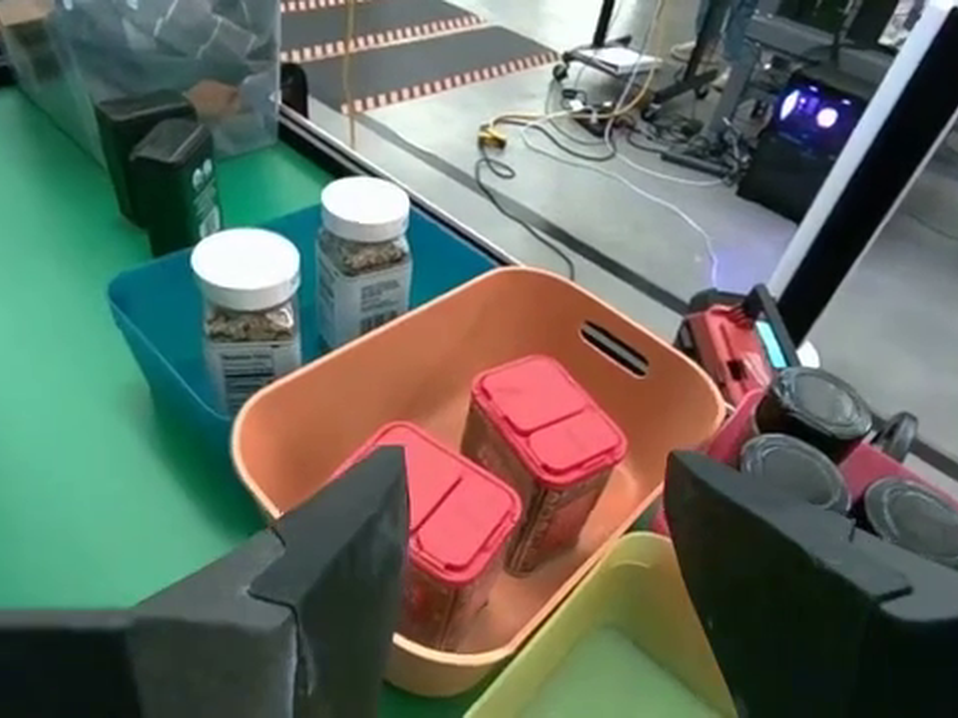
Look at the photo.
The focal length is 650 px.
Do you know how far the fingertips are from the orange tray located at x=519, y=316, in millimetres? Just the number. 273
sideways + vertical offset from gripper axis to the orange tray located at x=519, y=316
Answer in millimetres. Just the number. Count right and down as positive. [+10, +52]
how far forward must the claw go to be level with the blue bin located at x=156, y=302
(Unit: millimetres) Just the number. 245
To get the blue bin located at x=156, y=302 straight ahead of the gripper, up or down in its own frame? down
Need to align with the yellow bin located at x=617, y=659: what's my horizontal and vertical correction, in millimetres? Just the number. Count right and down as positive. [+50, +175]
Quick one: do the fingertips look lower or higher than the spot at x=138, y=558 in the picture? higher
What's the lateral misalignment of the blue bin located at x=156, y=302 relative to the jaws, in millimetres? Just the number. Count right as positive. -190
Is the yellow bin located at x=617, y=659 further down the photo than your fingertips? yes
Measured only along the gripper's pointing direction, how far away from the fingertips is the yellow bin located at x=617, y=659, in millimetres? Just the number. 133
